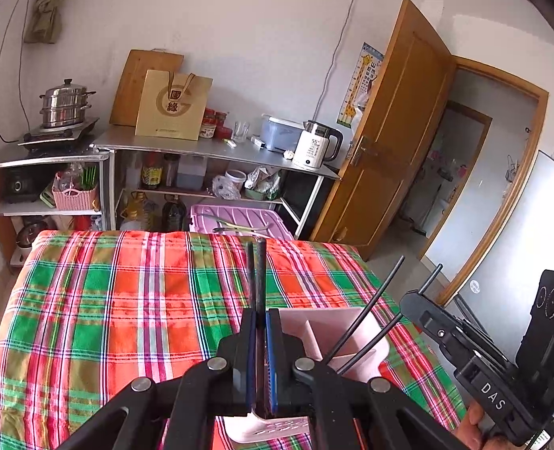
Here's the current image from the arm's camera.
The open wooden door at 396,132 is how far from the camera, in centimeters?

131.6 centimeters

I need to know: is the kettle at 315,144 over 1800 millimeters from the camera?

No

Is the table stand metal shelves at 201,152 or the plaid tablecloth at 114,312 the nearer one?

The plaid tablecloth

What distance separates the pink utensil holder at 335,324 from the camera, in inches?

9.7 inches

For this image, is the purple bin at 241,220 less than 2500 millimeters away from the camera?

Yes

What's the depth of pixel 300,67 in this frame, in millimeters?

1297 millimeters

